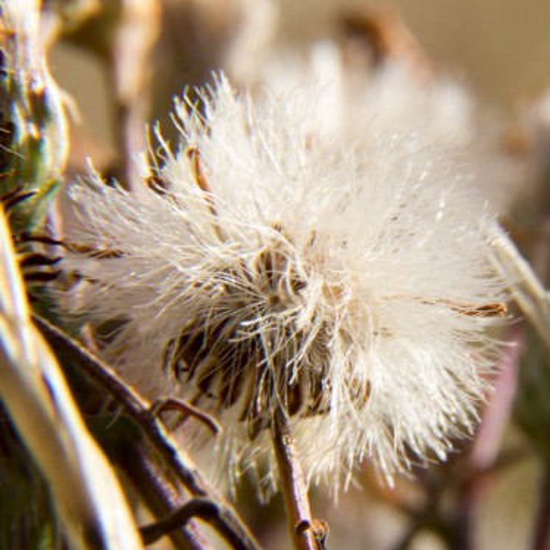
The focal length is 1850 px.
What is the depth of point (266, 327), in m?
0.094
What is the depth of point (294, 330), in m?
0.095
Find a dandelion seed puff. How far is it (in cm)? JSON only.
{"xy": [296, 286], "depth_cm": 9.7}
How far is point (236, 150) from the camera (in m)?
0.096
